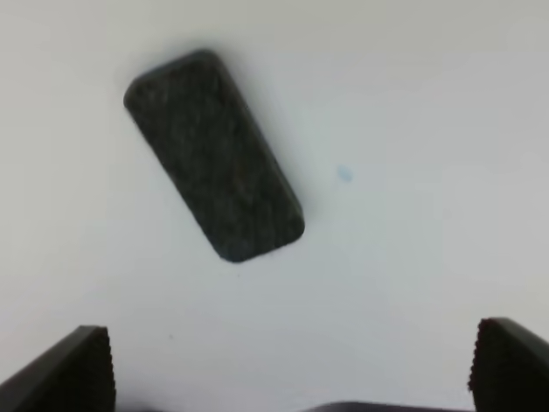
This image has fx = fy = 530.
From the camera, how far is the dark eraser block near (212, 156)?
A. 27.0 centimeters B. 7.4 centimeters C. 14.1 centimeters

A

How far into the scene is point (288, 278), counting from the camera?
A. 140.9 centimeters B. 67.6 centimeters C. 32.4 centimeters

C

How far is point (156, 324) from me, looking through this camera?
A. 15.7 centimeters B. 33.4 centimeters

B

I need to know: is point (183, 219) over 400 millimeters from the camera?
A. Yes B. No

B

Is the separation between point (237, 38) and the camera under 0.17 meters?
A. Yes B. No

B

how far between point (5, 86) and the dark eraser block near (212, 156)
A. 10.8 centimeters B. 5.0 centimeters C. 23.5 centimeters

A

